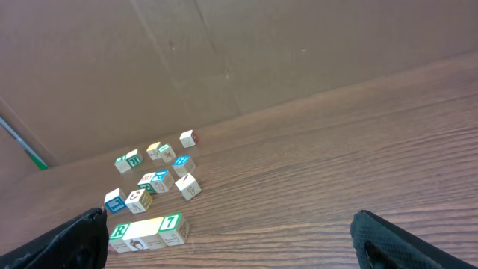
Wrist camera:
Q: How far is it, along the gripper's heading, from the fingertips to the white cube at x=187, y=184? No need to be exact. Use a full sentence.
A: The axial distance from the jaws to the white cube at x=187, y=184 is 0.26 metres.
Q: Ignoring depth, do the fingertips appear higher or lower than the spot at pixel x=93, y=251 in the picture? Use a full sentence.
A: In the picture, the fingertips appear higher than the spot at pixel x=93, y=251.
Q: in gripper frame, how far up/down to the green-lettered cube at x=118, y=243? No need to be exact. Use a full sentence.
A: The TCP, moving up or down in the gripper's own frame to center on the green-lettered cube at x=118, y=243, needs to go 0.22 metres down.
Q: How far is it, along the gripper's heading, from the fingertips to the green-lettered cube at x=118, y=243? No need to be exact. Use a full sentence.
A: The axial distance from the jaws to the green-lettered cube at x=118, y=243 is 0.18 metres.
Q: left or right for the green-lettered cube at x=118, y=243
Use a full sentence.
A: To center on the green-lettered cube at x=118, y=243, the arm must translate left.
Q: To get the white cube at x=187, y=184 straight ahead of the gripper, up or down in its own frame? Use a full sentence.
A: To aim directly at the white cube at x=187, y=184, the end effector must shift, in its own frame, down.
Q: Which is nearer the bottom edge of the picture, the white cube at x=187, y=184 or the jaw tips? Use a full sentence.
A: The jaw tips are closer to the bottom edge than the white cube at x=187, y=184.
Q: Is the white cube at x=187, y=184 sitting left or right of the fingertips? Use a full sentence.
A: Horizontally, the white cube at x=187, y=184 is offset from the gripper to the left.
